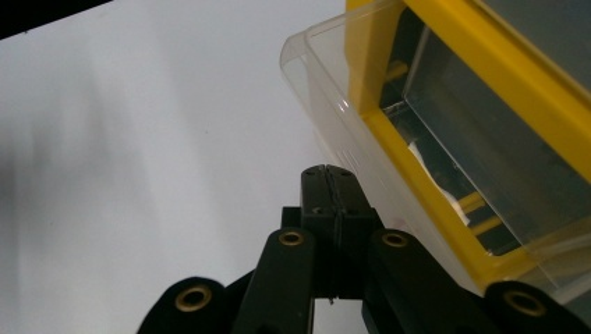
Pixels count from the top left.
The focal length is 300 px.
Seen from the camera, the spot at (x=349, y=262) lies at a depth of 7.8cm.
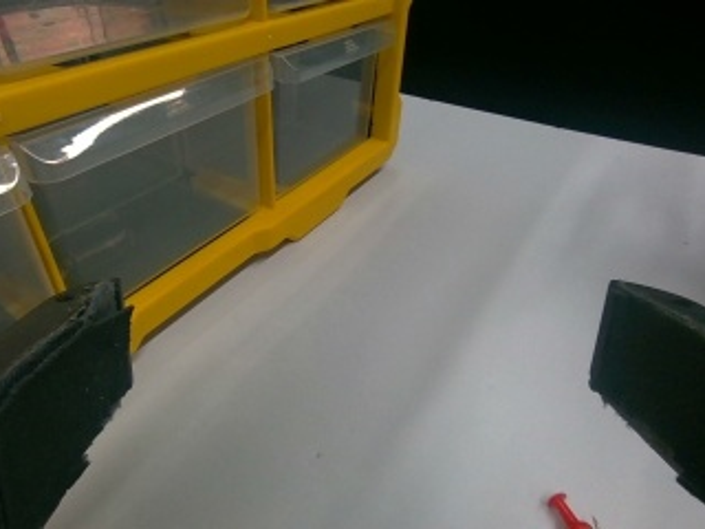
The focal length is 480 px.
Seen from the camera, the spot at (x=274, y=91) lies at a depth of 23.4cm.
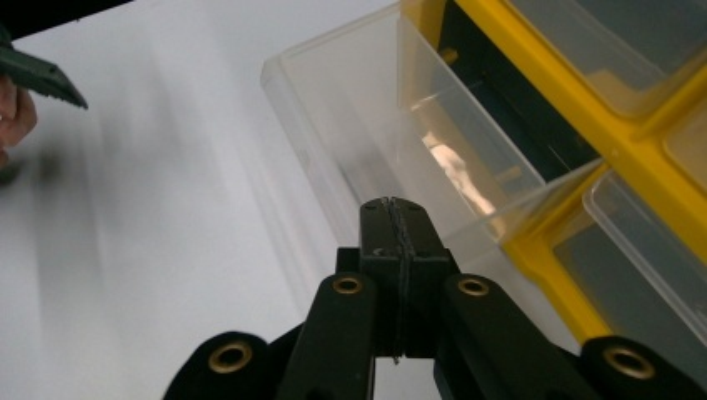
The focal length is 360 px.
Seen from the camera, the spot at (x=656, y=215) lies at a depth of 12.2cm.
